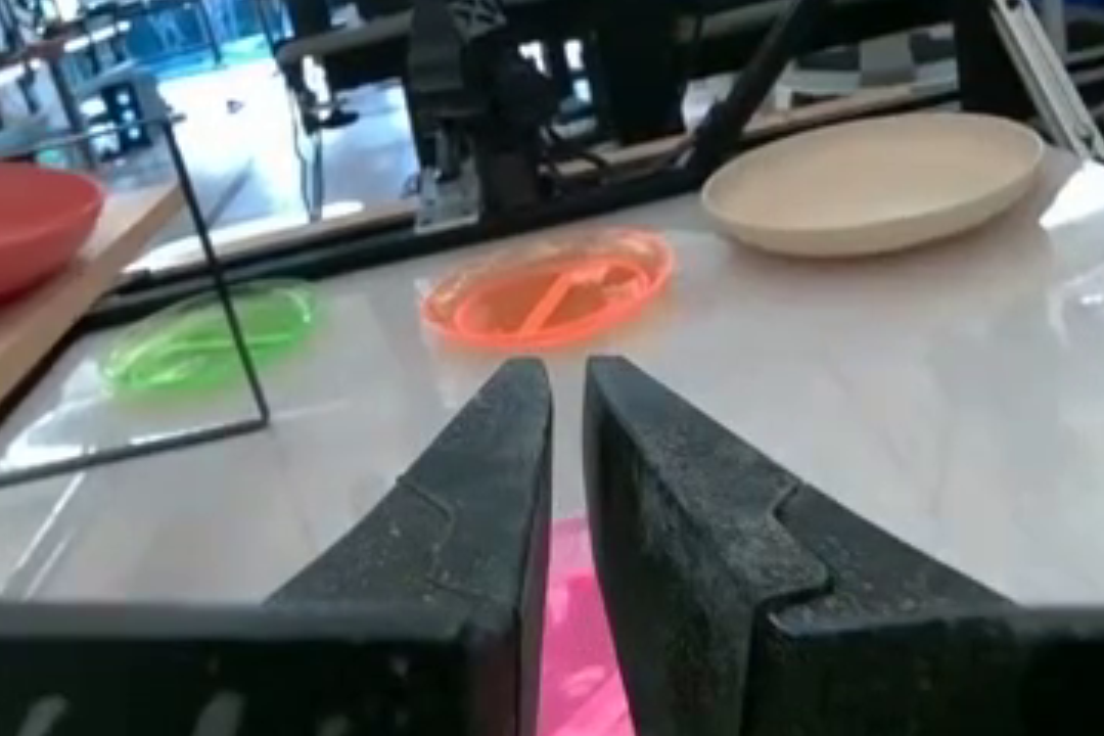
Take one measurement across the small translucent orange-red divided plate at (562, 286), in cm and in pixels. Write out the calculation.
Real size ≈ 15.7 cm
Edges: (424, 317), (674, 267)
Size in the image = sqrt((674 - 424)^2 + (317 - 267)^2) = 255 px
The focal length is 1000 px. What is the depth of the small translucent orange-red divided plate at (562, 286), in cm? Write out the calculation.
Distance from the camera = focal length * real size / size in the image = 1000 * 15.7 / 255 = 61.6 cm
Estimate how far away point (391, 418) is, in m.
0.534
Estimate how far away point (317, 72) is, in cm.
110.8
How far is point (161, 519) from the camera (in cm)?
49.4
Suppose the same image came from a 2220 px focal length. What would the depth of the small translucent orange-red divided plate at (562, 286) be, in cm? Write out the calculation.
Distance from the camera = focal length * real size / size in the image = 2220 * 15.7 / 255 = 136.7 cm
